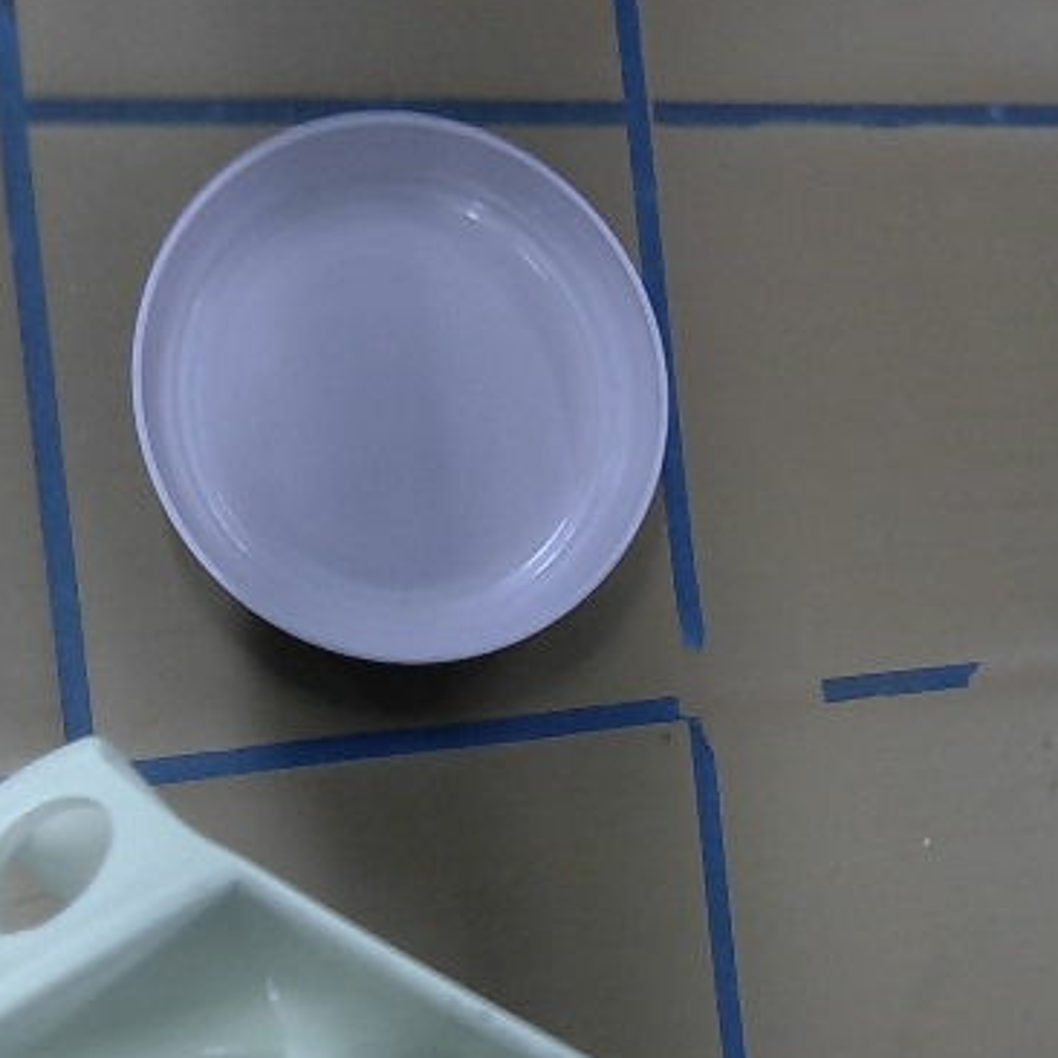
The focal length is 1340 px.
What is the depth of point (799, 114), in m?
0.546
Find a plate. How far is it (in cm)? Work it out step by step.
Pixel: (403, 380)
Opposite edges: (400, 114), (400, 660)
Apparent size = 660 - 114 = 546 px
Physical size: about 19.9 cm
Distance = focal length * physical size / apparent size = 1340 * 19.9 / 546 = 48.8 cm
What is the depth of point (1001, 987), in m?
0.562
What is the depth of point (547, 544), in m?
0.517
